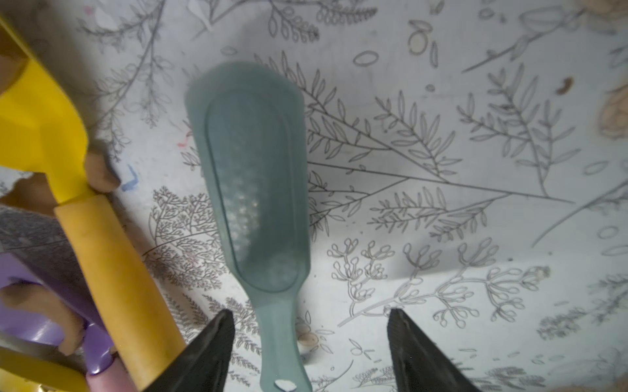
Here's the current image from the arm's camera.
In the photo, does the yellow plastic hand trowel at (147, 339) appear to the left of the hand? -> yes
